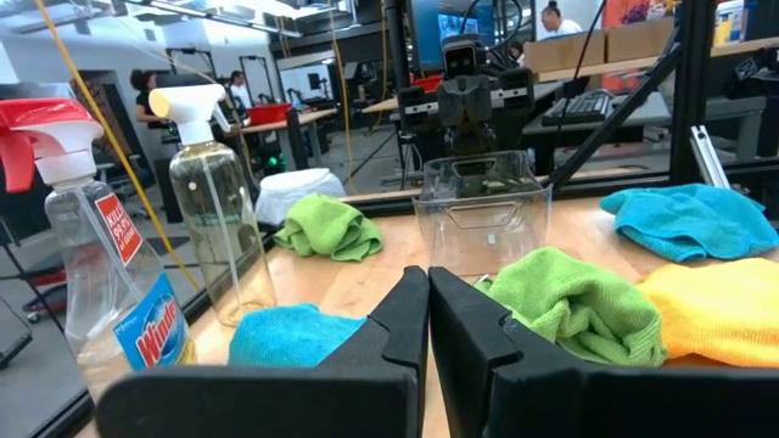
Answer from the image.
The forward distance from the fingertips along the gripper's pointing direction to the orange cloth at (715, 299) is 185 millimeters.
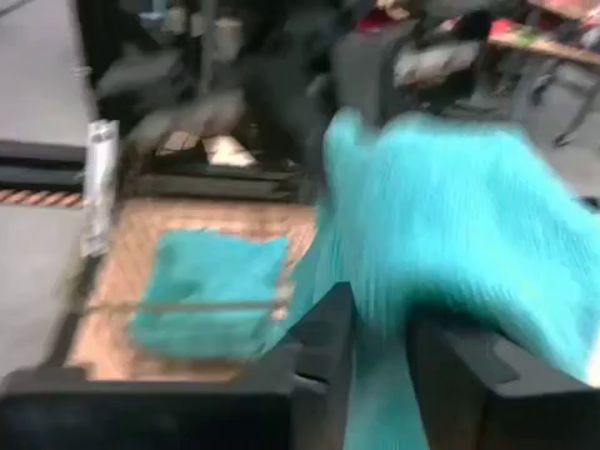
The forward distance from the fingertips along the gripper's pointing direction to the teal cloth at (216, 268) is 285 millimeters.
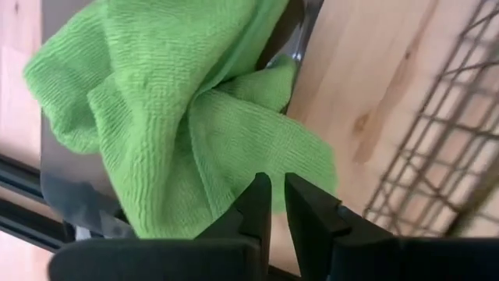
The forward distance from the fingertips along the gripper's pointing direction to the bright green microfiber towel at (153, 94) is 16 millimeters.
